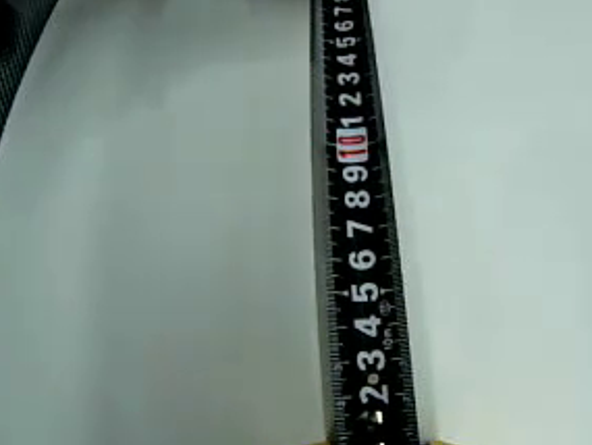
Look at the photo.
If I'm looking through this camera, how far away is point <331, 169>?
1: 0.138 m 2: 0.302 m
1: 0.138 m
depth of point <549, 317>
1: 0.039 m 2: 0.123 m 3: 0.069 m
2: 0.123 m
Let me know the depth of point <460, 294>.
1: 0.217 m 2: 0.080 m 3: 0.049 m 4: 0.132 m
4: 0.132 m
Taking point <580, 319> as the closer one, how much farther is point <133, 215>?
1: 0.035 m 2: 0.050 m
2: 0.050 m
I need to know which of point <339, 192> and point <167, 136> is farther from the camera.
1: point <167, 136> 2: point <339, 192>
1: point <167, 136>
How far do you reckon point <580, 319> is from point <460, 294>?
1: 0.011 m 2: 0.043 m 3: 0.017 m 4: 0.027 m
2: 0.043 m
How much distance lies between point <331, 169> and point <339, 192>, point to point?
0.009 m
